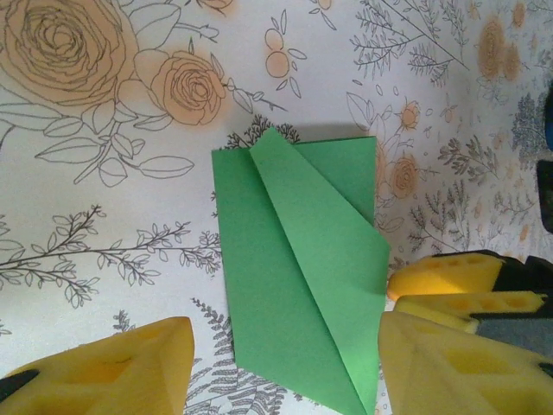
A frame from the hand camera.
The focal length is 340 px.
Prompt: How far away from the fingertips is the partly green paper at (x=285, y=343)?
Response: The gap is 0.085 metres.

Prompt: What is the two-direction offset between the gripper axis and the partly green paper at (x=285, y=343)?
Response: Go 0.001 metres to the right and 0.065 metres down.

